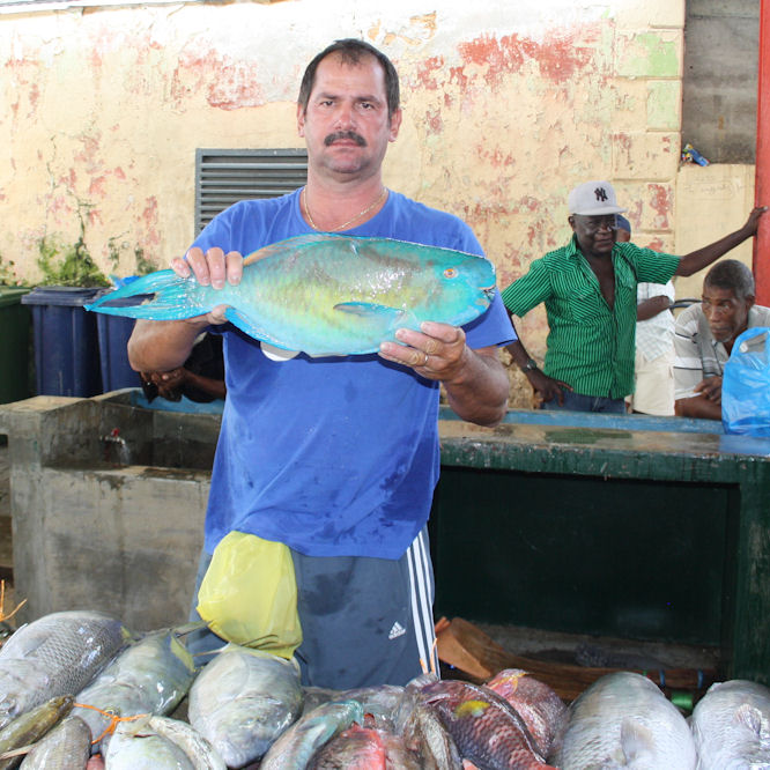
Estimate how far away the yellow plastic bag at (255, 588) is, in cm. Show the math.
Edges: (248, 534), (248, 648)
Real size ≈ 27.2 cm
Size in pixels = 648 - 534 = 114 px
Focal length ≈ 860 px
Distance from the camera = focal length * real size / size in pixels = 860 * 27.2 / 114 = 205.2 cm
